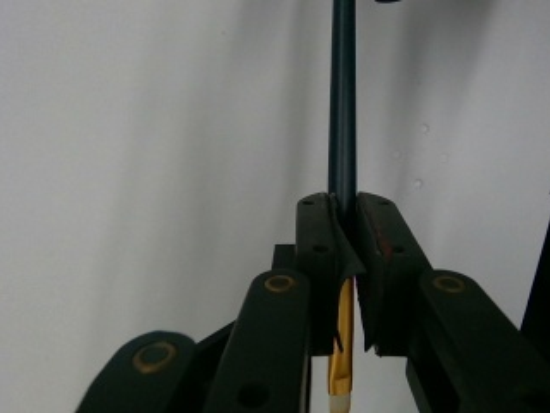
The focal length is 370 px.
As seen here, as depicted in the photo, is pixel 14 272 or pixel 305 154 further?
pixel 14 272

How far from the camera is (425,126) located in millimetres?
149

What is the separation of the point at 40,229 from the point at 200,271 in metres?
0.077

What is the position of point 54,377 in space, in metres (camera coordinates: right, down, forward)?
(-0.104, 0.081, 0.185)

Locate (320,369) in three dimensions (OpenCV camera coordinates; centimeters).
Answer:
(2.0, 7.2, 16.4)

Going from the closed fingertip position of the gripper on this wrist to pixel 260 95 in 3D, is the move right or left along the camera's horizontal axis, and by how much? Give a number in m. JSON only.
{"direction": "left", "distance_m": 0.025}

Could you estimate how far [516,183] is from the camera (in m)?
0.145

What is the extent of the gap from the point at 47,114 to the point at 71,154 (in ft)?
0.067

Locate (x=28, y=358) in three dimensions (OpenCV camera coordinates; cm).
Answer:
(-11.6, 7.2, 18.6)

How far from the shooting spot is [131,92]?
0.167 metres

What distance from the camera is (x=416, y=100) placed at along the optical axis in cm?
14.9

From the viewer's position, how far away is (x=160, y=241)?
0.171m

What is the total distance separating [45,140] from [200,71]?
0.077 m

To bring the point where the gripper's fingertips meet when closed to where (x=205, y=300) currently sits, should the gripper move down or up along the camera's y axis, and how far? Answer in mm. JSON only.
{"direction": "down", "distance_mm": 34}

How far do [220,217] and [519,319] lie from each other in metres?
0.135

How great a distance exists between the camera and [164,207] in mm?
169

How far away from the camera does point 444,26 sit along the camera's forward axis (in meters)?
0.145

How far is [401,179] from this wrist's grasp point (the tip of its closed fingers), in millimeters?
55

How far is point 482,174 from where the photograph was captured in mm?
147

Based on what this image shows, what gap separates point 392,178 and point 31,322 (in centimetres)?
17.9

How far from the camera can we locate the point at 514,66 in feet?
0.465

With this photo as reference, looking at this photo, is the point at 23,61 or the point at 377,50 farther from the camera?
the point at 23,61

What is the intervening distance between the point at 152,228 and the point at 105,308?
45mm

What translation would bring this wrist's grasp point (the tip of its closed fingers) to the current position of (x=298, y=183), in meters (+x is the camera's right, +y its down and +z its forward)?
(-0.009, -0.017, 0.046)
